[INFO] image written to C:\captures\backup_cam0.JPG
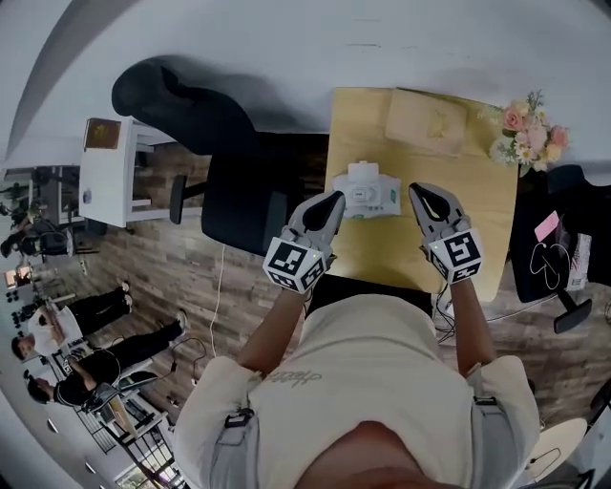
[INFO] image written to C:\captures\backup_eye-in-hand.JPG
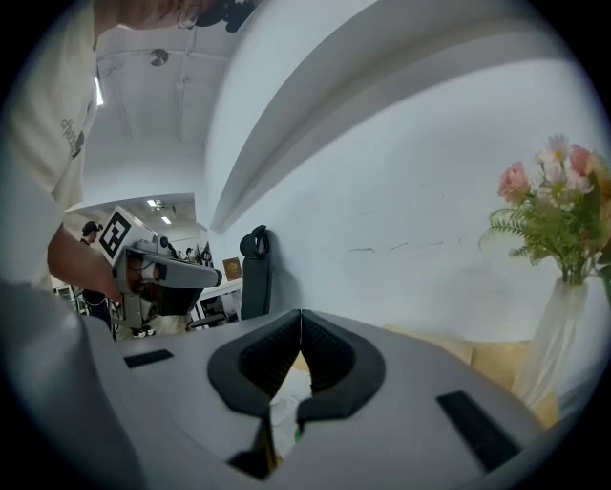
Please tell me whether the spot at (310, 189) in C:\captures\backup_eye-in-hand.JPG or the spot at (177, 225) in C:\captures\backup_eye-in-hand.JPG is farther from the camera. the spot at (177, 225) in C:\captures\backup_eye-in-hand.JPG
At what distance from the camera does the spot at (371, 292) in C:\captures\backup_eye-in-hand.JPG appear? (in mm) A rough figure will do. about 385mm
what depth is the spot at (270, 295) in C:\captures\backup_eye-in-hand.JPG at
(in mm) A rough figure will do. about 581mm
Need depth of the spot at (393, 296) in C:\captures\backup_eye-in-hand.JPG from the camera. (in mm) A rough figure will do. about 336mm
